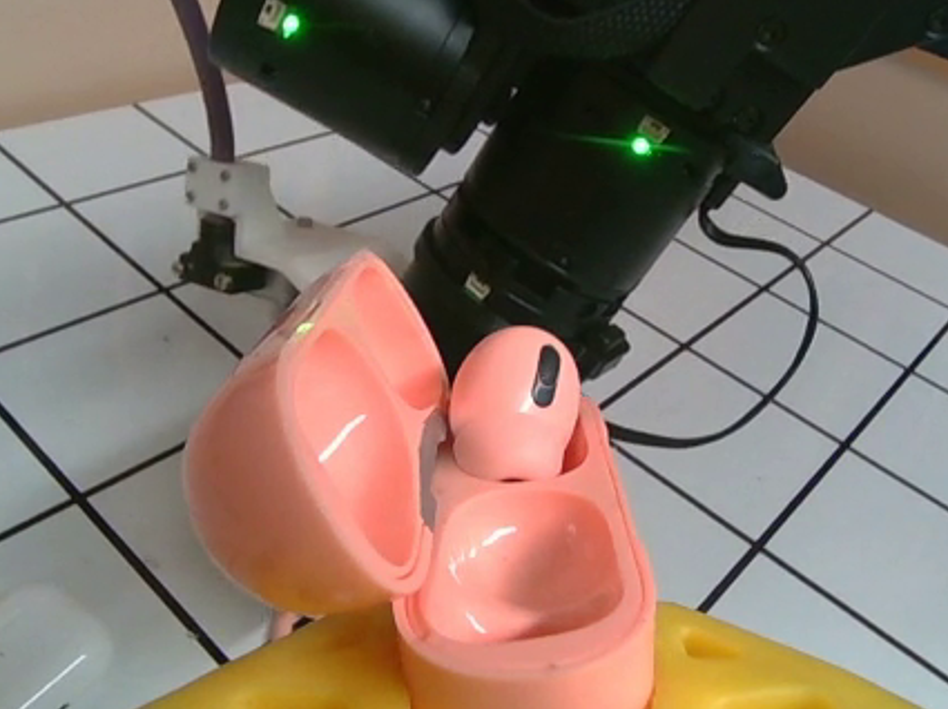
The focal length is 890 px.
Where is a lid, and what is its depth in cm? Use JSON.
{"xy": [304, 449], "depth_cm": 6.3}
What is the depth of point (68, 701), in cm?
27.8
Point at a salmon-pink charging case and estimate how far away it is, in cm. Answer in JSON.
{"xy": [523, 603], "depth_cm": 7.7}
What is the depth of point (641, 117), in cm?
20.5
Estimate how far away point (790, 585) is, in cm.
37.4
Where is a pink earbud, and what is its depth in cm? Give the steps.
Pixel: (514, 413)
Edges: (449, 404), (578, 404)
Size in pixels = 578 - 449 = 129 px
Physical size ≈ 1.5 cm
Distance from the camera = focal length · physical size / size in pixels = 890 · 1.5 / 129 = 10.3 cm
